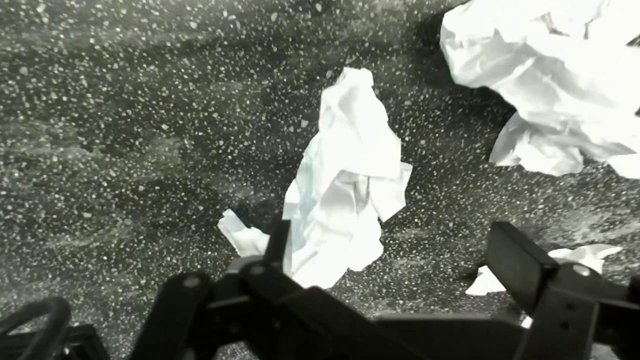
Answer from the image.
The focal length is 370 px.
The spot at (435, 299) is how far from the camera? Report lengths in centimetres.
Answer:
35.2
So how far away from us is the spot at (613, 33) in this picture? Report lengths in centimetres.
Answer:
23.5
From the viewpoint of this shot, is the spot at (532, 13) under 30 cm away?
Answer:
Yes.
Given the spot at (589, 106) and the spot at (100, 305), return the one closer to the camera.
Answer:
spot at (589, 106)
